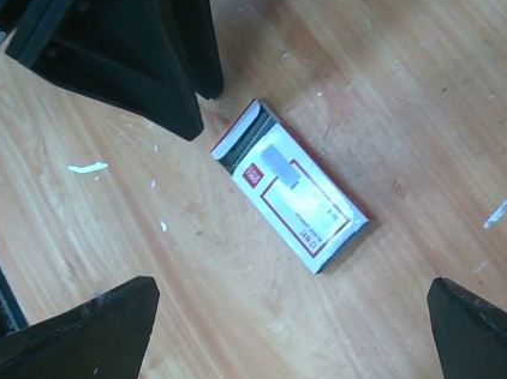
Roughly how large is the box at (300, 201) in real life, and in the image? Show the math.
Physical size ≈ 8.4 cm
Edge pixels: (232, 126), (342, 247)
Apparent size = √((342 − 232)² + (247 − 126)²) = 164 px
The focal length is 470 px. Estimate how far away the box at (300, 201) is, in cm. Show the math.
Distance from the camera = focal length × physical size / apparent size = 470 × 8.4 / 164 = 24.1 cm
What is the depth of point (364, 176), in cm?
22.9
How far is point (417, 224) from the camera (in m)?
0.220
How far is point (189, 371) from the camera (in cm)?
27.2
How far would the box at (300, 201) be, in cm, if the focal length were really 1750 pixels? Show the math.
Distance from the camera = focal length × physical size / apparent size = 1750 × 8.4 / 164 = 89.6 cm
